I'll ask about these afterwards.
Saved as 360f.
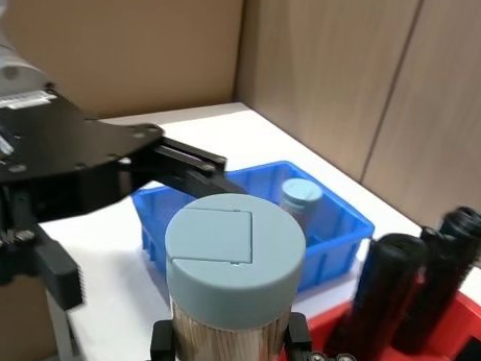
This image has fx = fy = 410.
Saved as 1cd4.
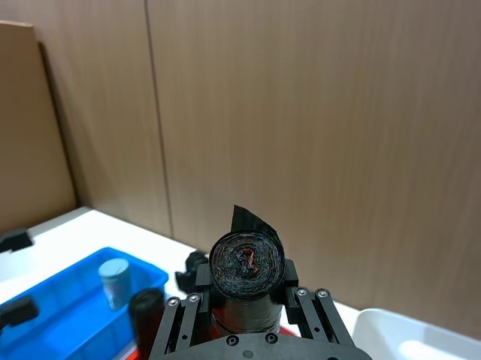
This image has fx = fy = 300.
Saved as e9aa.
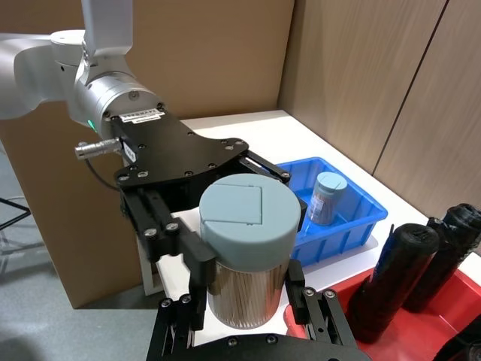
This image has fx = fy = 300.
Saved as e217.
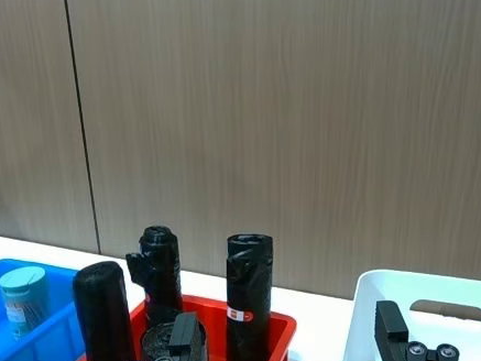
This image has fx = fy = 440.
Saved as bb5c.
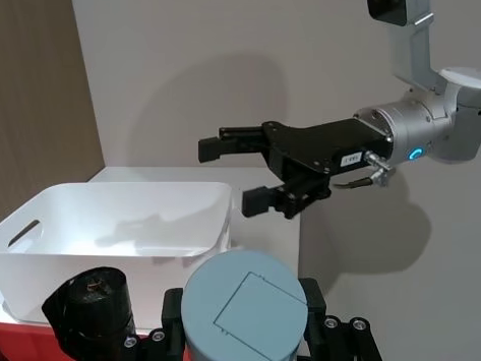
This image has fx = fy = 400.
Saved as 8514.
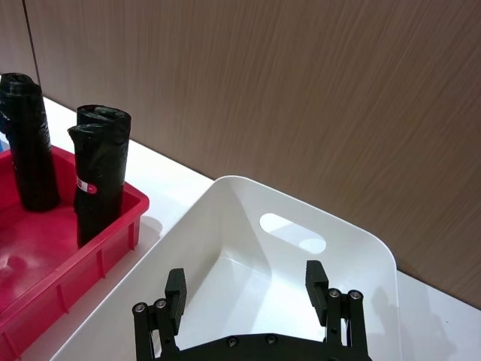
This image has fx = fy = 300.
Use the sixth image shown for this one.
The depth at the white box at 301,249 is 13.6 in.
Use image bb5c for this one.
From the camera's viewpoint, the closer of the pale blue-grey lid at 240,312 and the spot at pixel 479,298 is the pale blue-grey lid at 240,312.
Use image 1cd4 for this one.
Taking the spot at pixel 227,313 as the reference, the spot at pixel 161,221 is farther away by 23.8 in.
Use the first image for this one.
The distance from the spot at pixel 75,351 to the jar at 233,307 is 41.1 in.
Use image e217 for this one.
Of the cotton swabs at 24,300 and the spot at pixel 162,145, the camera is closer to the cotton swabs at 24,300.
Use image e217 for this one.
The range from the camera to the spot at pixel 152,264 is 17.6 in.
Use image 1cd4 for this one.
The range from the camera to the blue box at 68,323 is 19.9 in.
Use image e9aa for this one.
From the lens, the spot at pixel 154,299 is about 41.0 in away.
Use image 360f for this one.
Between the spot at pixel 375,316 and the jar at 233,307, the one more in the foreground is the jar at 233,307.
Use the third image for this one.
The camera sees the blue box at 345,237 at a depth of 17.5 in.
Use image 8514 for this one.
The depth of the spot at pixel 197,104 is 17.5 in.
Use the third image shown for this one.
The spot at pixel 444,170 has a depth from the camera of 20.5 in.
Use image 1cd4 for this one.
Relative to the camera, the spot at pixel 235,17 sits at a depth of 18.5 in.
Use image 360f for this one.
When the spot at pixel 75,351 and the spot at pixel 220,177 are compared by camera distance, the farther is the spot at pixel 75,351.
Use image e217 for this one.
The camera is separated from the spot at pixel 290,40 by 21.2 in.
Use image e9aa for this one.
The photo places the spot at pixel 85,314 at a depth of 38.8 in.
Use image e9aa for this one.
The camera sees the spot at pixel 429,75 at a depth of 20.2 in.
